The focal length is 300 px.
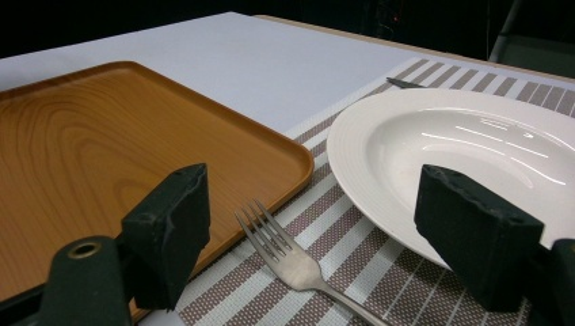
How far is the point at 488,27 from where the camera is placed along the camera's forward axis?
155.4 cm

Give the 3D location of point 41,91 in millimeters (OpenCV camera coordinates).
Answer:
(-315, -91, 376)

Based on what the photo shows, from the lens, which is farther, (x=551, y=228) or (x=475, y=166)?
(x=475, y=166)

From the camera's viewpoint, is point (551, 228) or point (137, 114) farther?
point (137, 114)

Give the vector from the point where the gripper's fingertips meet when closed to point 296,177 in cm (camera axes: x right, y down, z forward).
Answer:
(-0.1, 0.5, 12.0)

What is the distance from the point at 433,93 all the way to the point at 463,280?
0.802 feet

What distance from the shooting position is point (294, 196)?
0.732ft

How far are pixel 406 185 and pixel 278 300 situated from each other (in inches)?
5.02

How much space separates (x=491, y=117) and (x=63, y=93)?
48.0cm

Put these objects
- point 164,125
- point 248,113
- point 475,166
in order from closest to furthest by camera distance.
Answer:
point 475,166 → point 164,125 → point 248,113

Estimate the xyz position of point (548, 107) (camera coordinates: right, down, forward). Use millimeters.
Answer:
(282, -59, 315)

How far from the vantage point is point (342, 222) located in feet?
0.667

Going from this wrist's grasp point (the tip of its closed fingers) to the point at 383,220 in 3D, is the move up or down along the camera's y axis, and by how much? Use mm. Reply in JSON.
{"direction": "down", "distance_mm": 25}

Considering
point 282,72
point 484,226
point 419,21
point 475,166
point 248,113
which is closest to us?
point 484,226

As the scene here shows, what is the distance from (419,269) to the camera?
0.569 ft

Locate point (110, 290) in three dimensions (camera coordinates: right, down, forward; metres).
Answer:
(-0.030, 0.022, 0.051)

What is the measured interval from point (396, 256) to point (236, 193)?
11.8 centimetres

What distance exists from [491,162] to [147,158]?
0.291 metres

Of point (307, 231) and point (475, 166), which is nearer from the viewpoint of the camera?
point (307, 231)

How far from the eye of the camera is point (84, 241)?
0.064 meters

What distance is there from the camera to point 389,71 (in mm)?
411

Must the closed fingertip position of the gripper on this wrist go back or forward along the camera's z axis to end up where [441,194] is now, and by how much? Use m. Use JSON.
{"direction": "back", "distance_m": 0.029}

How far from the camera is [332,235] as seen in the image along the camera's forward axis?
0.195 meters

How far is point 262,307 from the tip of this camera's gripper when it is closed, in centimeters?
8.8

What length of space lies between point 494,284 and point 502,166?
0.209 metres

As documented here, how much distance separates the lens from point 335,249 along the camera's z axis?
186mm

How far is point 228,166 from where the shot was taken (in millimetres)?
247
